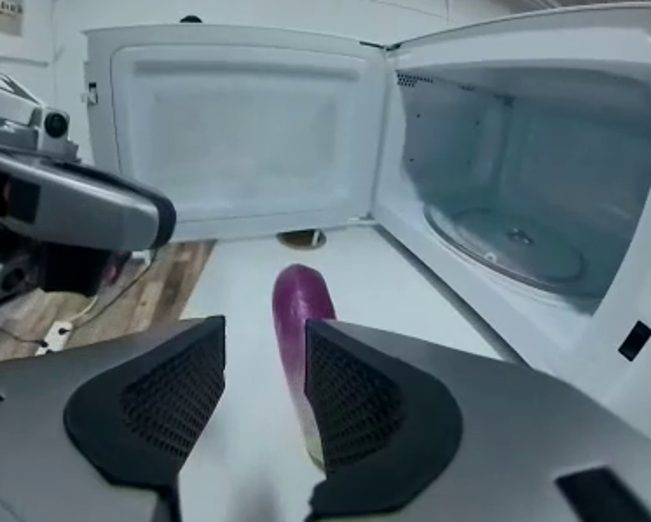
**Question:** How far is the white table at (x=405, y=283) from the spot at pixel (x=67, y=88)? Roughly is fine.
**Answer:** 311 cm

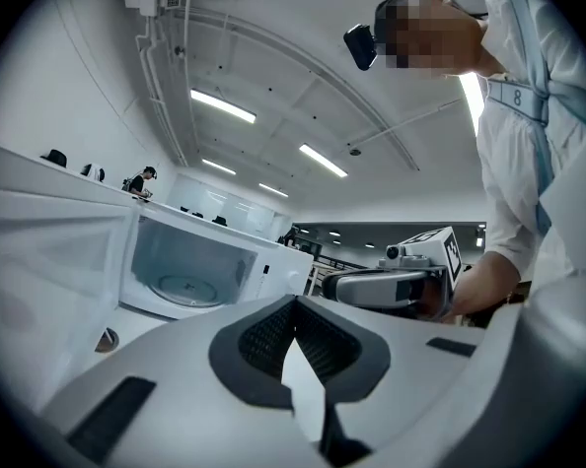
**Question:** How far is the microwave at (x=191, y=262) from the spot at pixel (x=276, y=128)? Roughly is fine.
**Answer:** 372 cm

